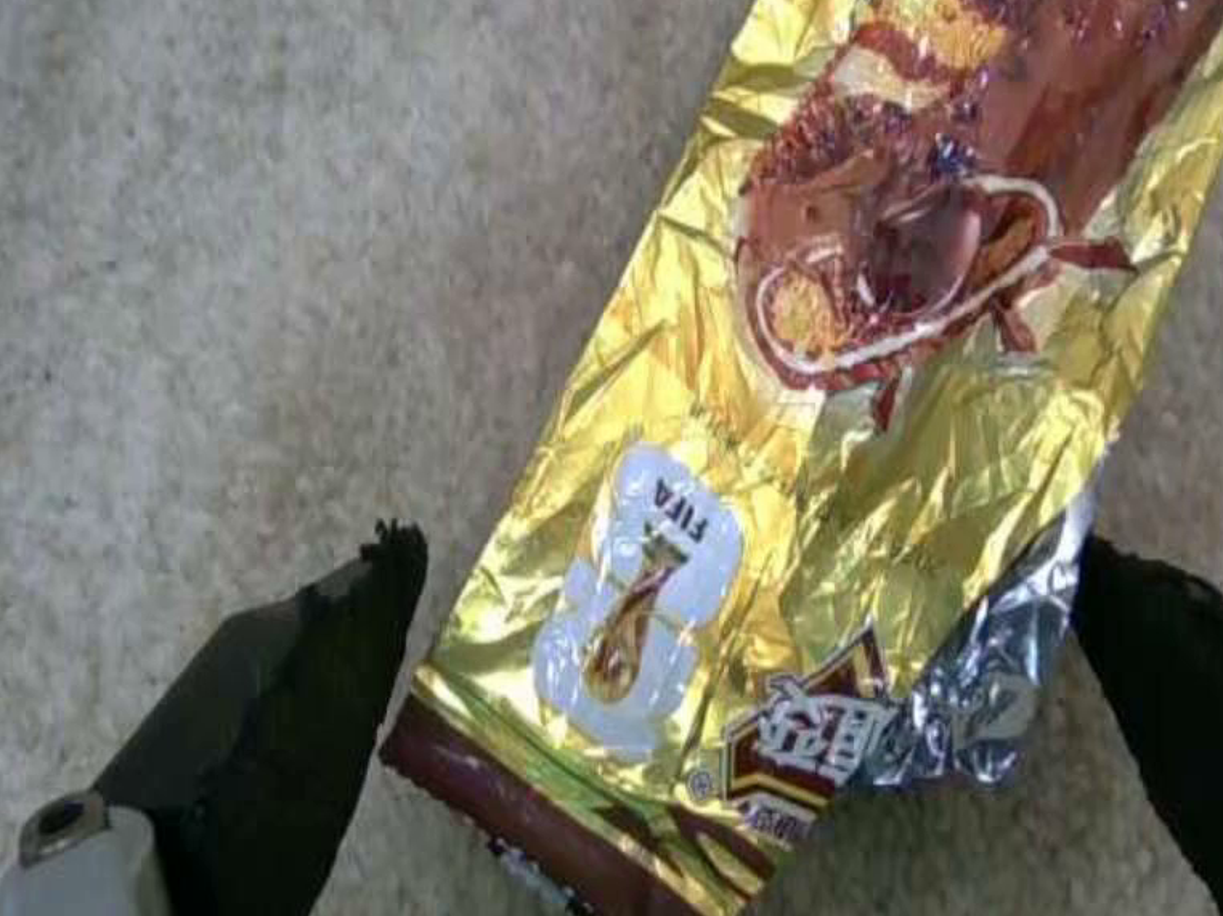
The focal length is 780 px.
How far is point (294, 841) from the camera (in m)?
0.086
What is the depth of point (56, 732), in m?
0.129
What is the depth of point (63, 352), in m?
0.135
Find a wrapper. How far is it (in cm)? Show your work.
Location: (769, 583)
Edges: (615, 294), (1083, 529)
Size in pixels = √((1083 - 615)² + (529 - 294)²) = 524 px
Actual size ≈ 6.9 cm
Distance = focal length × actual size / size in pixels = 780 × 6.9 / 524 = 10.3 cm
